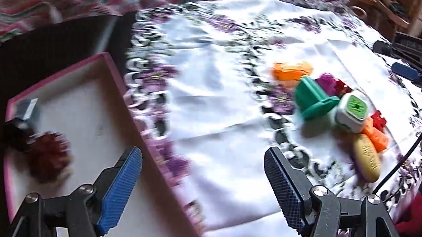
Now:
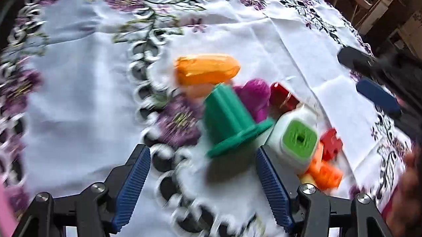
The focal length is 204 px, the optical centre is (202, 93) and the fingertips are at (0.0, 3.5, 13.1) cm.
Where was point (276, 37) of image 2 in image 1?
[332, 52]
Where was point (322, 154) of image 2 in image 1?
[372, 124]
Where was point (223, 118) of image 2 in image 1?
[310, 94]
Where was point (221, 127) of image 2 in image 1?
[308, 100]
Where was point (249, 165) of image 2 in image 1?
[327, 130]
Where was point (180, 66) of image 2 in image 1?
[276, 67]
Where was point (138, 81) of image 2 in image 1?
[250, 76]
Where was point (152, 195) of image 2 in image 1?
[269, 141]
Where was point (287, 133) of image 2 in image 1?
[348, 102]
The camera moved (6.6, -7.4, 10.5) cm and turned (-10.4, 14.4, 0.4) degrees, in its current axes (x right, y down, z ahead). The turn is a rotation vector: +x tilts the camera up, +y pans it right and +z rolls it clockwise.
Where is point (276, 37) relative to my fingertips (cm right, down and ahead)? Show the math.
In image 1: (332, 52)
Lens distortion: too large to triangulate
Depth by eye ≈ 32.0 cm
Right of the camera ≈ 12.6 cm
Down from the camera ≈ -9.6 cm
From the fingertips = (right, down, depth) - fingertips = (12.6, -9.6, 32.0) - (0.0, 3.5, 13.1) = (12.6, -13.1, 18.9) cm
Is that point where the fingertips would close? no
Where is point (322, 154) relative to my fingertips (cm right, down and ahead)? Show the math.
In image 1: (372, 124)
Lens distortion: large, but it mostly cancels out here
Without the rotation = (372, 124) rotated by (10.4, -14.4, -0.4) degrees = (298, 84)
Parallax in y = 84 - 154 = -70 px
Pixels from centre = 84 - 93 = -9 px
Depth = (focal length * move down - pixels from centre * move ahead) / parallax = (204 * (-7.4) - (-9) * 10.5) / (-70) = (-1509.6 - (-94.5)) / (-70) = -1415.1 / (-70) = 20.2 cm
Right of the camera ≈ 14.1 cm
Down from the camera ≈ 7.2 cm
From the fingertips = (right, down, depth) - fingertips = (14.1, 7.2, 20.2) - (0.0, 3.5, 13.1) = (14.1, 3.7, 7.1) cm
Is that point where the fingertips would close? no
